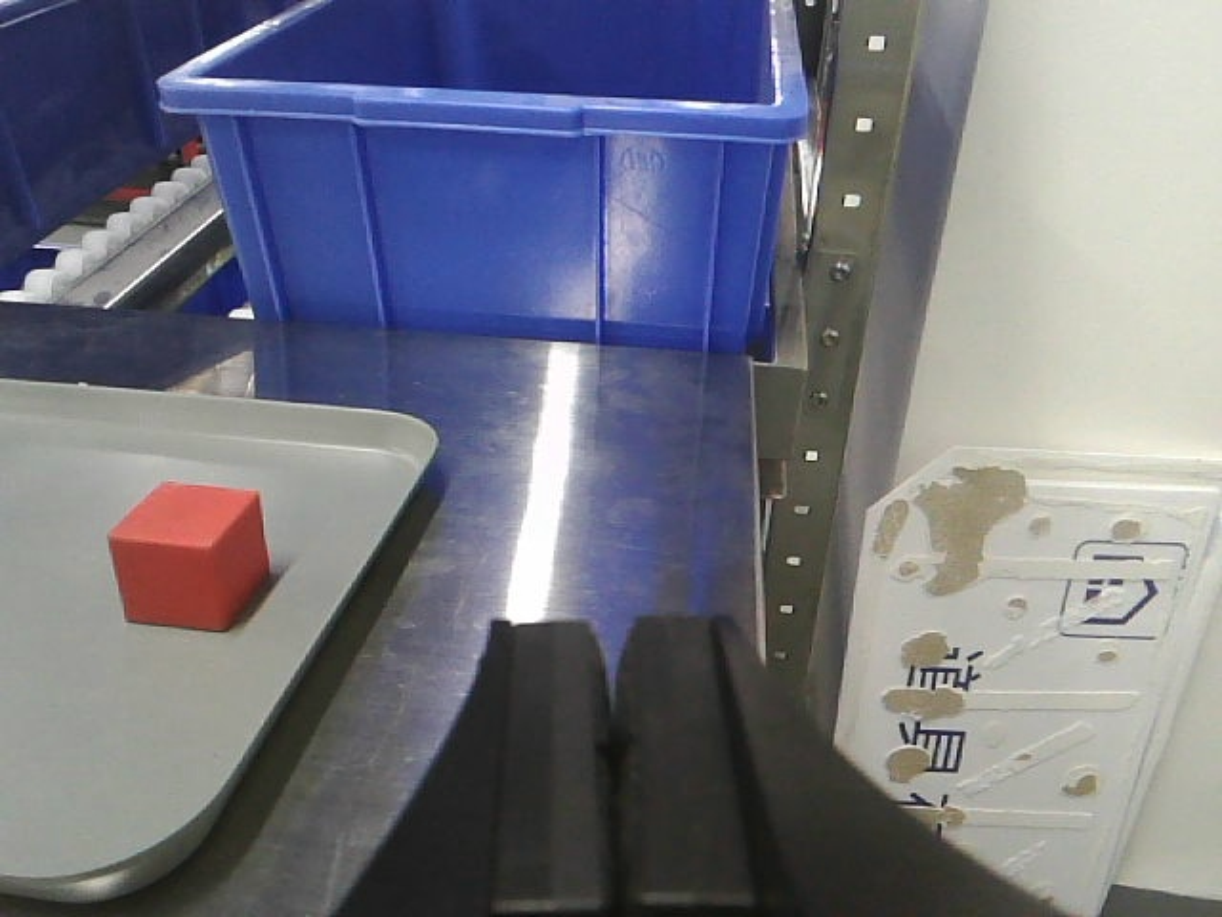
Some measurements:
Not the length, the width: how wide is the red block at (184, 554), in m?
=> 0.05 metres
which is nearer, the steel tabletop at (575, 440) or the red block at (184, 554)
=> the red block
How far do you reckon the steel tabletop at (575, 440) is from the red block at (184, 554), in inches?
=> 7 inches
